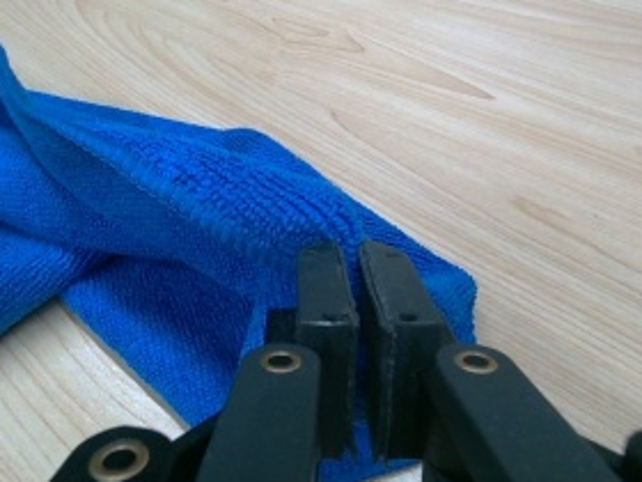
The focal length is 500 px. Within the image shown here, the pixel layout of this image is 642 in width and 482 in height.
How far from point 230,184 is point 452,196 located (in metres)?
0.10

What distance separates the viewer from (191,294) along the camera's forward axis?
0.17 metres

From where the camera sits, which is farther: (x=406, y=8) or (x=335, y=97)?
(x=406, y=8)

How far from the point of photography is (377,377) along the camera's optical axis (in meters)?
0.08

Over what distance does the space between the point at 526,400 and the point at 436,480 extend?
0.02 metres

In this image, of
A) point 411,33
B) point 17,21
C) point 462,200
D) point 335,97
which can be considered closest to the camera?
point 462,200

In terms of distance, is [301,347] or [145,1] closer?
[301,347]

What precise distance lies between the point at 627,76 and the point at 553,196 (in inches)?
3.58

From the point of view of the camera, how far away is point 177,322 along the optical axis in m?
0.16

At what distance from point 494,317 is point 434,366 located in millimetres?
105

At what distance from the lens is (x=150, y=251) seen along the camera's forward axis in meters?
0.17

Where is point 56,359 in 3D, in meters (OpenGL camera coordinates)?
(-0.090, -0.040, -0.164)

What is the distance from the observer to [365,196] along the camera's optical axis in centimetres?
20.3

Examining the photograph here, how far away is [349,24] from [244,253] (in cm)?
19.7

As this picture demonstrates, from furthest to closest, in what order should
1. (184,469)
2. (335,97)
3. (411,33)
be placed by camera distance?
(411,33) > (335,97) > (184,469)

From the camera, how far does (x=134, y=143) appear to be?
14.6 centimetres

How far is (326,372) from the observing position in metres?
0.08

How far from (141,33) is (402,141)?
17.1cm

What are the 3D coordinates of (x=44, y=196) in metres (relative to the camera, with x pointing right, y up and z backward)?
(-0.096, 0.016, -0.170)

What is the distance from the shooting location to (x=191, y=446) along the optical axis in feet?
0.20

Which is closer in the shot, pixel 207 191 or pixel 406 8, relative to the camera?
pixel 207 191

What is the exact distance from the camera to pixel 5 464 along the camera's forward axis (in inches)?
5.68

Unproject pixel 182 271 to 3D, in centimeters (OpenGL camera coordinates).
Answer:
(-4.9, -1.1, -17.5)
